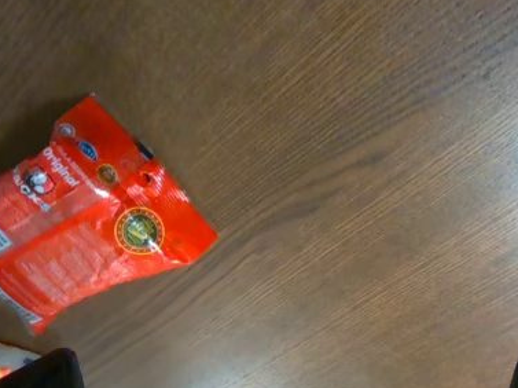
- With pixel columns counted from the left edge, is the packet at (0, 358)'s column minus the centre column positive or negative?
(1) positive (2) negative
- 2
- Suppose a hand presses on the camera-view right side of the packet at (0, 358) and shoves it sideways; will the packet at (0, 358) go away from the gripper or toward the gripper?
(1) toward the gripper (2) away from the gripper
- 2
